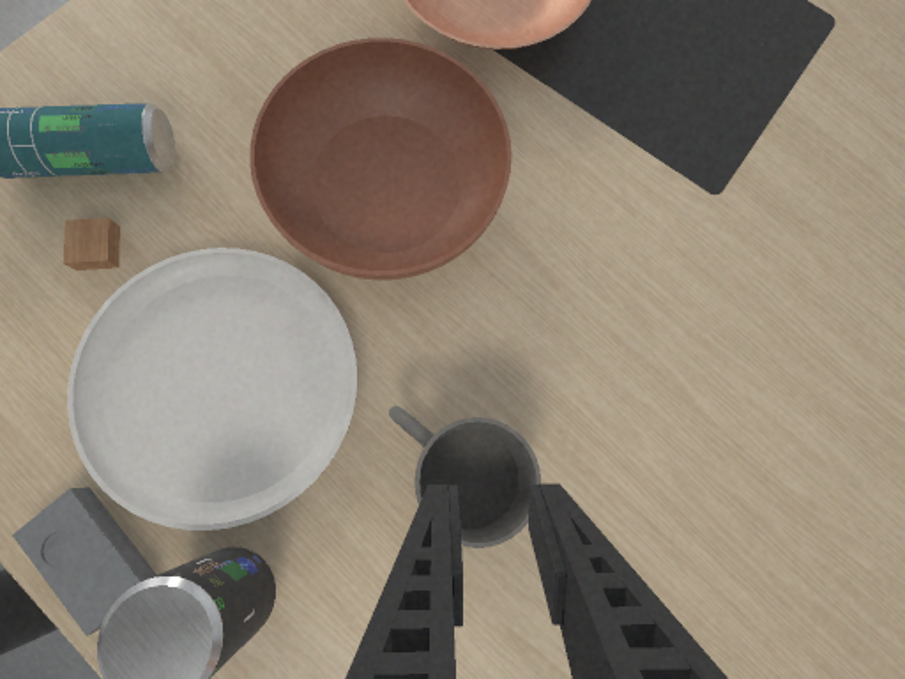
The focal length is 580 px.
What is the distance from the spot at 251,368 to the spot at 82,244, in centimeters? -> 17
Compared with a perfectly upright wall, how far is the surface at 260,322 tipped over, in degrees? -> 90
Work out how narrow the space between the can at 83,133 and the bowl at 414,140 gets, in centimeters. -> 8
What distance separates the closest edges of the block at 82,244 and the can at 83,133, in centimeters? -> 4
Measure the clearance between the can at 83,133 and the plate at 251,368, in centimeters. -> 7
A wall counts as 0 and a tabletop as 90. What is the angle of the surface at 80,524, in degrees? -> 89
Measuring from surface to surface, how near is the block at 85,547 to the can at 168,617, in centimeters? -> 2
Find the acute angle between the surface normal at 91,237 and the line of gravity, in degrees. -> 0
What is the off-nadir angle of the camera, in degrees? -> 12
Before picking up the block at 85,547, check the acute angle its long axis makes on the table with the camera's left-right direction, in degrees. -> 48
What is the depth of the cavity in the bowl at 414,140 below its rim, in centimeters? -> 5
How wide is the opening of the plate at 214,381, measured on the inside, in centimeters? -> 21
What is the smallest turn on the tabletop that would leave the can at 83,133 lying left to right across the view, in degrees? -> 4
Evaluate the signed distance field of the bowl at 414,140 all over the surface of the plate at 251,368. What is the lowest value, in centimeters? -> 2
